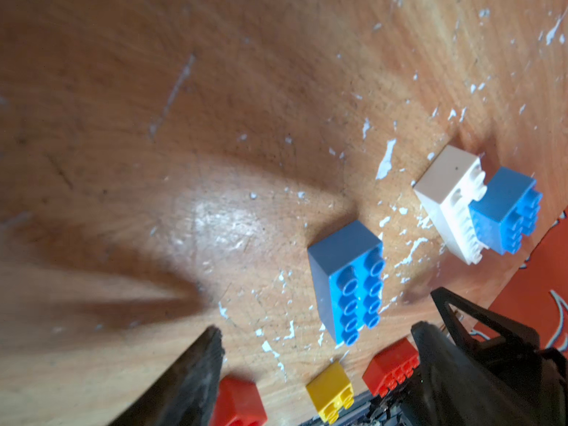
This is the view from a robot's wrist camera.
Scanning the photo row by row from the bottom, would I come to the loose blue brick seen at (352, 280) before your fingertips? No.
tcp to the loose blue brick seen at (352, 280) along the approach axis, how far Around 19 mm to go.
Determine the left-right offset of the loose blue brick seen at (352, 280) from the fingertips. From here, 18 mm right.
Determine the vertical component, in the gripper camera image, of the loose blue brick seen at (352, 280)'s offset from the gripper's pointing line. 10 mm up.
